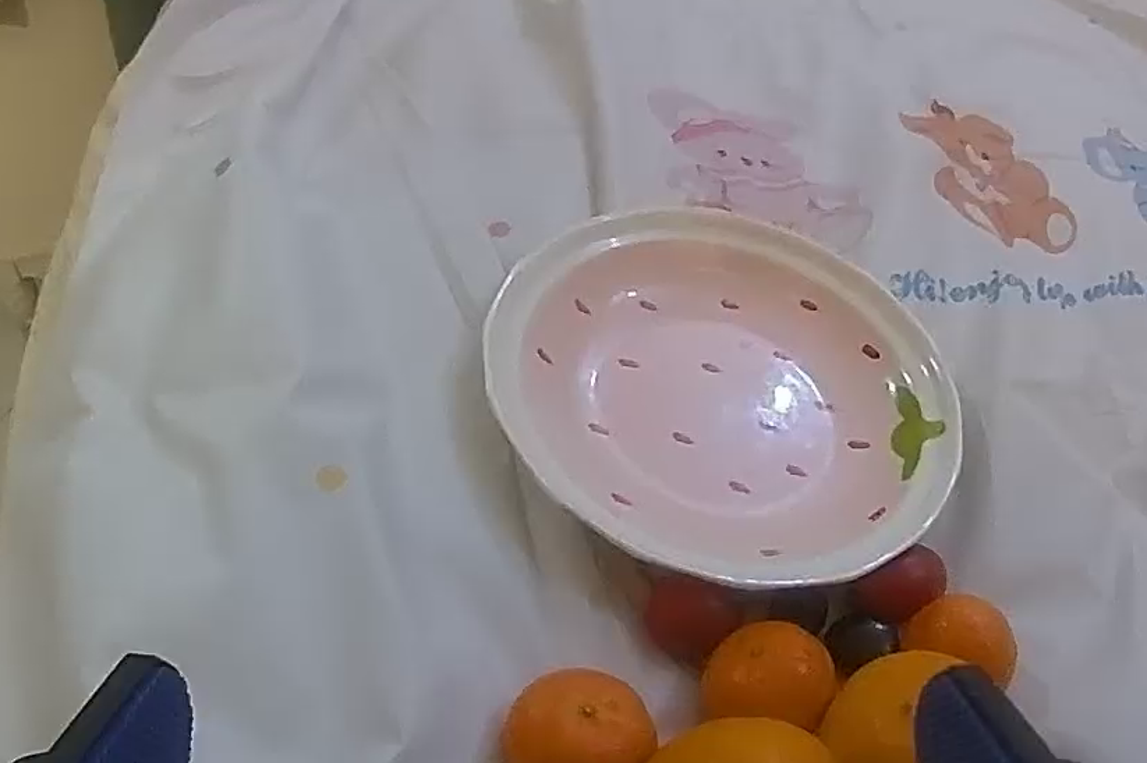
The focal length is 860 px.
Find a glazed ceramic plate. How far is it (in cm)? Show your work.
Position in the image: (696, 379)
Opposite edges: (487, 325), (958, 471)
Size in pixels = sqrt((958 - 487)^2 + (471 - 325)^2) = 493 px
Physical size: about 19.8 cm
Distance from the camera = focal length * physical size / size in pixels = 860 * 19.8 / 493 = 34.5 cm
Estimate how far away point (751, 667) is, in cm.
25.4
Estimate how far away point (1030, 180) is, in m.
0.478
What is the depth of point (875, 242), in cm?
42.4
